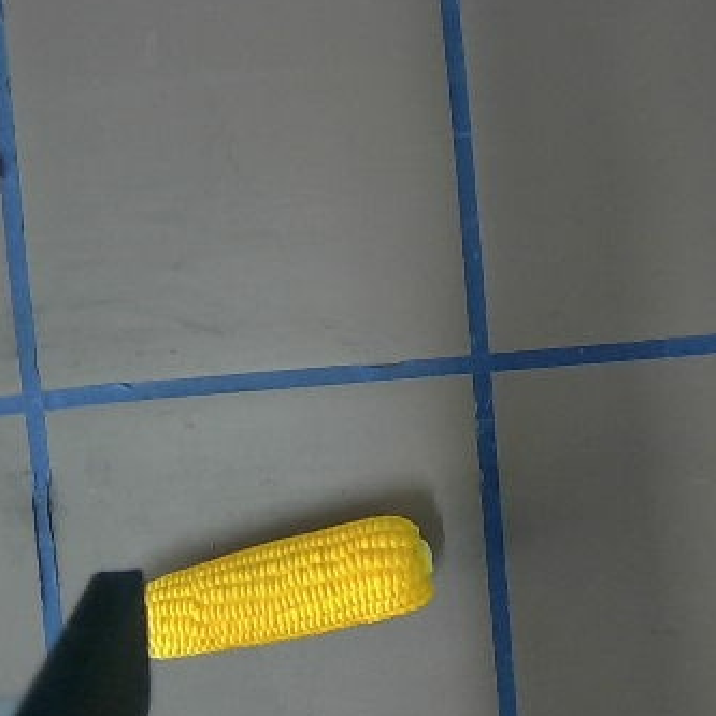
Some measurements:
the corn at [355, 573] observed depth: 48.8 cm
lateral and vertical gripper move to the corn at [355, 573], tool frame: left: 1.7 cm and down: 14.4 cm
